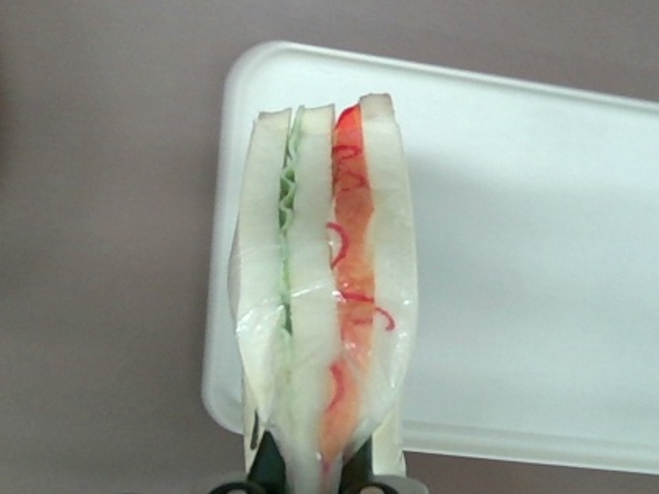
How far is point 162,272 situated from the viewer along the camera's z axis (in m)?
0.407

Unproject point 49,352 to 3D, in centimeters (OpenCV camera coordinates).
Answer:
(-19.1, 7.2, 42.5)

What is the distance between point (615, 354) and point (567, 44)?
8.61 inches

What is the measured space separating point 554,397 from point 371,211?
1.072 ft

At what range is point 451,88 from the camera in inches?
14.44

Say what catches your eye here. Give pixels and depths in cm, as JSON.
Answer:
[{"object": "tray", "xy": [597, 277], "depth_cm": 40.5}, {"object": "sandwich", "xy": [326, 293], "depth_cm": 15.6}, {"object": "brown table", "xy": [68, 340], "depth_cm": 42.2}]

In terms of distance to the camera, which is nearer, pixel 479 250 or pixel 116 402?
pixel 479 250

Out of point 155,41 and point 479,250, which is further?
point 479,250

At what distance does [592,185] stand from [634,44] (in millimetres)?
89

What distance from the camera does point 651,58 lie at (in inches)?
14.22

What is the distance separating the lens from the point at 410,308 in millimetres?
155

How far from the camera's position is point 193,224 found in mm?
396

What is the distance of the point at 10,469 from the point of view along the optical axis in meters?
0.455

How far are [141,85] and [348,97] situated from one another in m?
0.123

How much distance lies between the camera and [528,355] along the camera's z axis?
42.3 cm

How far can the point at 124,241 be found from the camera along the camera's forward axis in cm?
40.0

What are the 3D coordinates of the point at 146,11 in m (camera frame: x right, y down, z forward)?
(-0.105, -0.136, 0.357)

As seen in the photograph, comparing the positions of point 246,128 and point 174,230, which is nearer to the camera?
point 246,128
